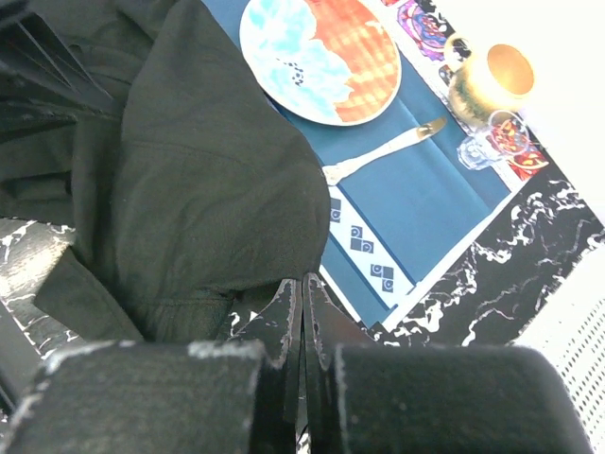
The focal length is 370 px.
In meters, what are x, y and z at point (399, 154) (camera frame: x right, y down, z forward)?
(0.126, -0.103, 0.499)

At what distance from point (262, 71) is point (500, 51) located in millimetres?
324

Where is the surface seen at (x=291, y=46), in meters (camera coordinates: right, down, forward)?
(-0.019, -0.240, 0.479)

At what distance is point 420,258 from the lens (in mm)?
470

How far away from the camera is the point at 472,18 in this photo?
0.574 m

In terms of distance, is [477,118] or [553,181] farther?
[553,181]

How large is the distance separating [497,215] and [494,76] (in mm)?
199

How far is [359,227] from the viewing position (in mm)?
455

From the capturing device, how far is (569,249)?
55.2 cm

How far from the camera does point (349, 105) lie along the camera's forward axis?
0.477 m

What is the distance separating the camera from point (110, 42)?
0.417m

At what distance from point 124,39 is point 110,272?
33.3cm

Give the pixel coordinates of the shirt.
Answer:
(189, 189)

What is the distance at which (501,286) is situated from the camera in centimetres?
49.8

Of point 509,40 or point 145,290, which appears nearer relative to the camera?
point 145,290

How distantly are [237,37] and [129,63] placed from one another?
0.141 metres

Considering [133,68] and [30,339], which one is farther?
[133,68]

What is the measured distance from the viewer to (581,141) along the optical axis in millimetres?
549
